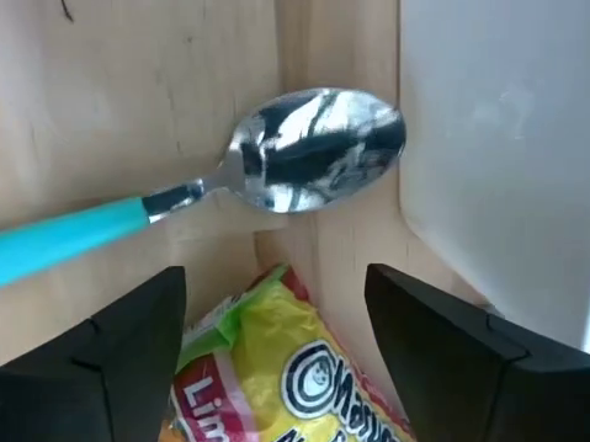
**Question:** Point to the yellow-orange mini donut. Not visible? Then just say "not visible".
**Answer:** not visible

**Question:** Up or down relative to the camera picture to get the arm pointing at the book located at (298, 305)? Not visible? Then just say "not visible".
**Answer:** not visible

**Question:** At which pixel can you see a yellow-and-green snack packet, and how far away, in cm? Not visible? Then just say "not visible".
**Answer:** (267, 371), 11.1 cm

